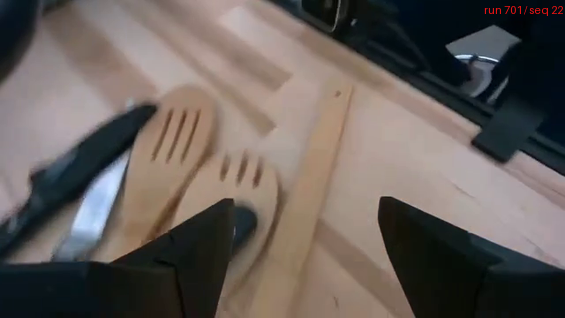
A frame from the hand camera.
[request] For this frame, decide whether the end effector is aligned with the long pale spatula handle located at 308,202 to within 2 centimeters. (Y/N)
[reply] N
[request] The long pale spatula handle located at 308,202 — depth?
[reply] 19.2 centimeters
